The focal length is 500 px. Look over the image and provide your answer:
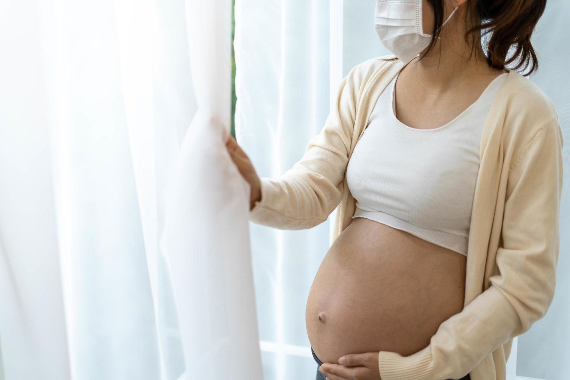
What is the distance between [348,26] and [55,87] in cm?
99

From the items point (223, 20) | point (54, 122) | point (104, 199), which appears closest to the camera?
point (223, 20)

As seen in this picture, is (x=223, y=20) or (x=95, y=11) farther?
(x=95, y=11)

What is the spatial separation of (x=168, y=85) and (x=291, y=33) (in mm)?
692

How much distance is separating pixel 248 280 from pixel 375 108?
53cm

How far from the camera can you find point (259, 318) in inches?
72.1

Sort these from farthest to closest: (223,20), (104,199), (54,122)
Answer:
1. (104,199)
2. (54,122)
3. (223,20)

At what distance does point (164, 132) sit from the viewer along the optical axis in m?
1.05

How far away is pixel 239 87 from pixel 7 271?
111 centimetres

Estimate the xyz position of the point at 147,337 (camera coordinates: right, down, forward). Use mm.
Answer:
(-314, 338, 1145)

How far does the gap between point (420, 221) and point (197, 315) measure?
1.52ft

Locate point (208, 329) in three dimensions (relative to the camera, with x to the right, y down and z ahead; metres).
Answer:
(-0.10, 0.19, 0.68)

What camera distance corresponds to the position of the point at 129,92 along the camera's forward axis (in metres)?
1.04

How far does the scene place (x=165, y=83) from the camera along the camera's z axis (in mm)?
1032

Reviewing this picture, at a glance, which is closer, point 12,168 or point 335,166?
point 12,168

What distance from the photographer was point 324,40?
160 centimetres

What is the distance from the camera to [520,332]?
0.91 m

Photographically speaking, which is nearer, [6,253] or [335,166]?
[6,253]

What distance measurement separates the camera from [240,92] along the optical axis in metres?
1.69

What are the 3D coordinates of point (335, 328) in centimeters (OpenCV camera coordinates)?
(10, 27, 96)

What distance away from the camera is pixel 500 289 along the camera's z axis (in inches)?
34.5

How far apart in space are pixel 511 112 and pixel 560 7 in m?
0.73

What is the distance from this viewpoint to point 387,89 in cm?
106
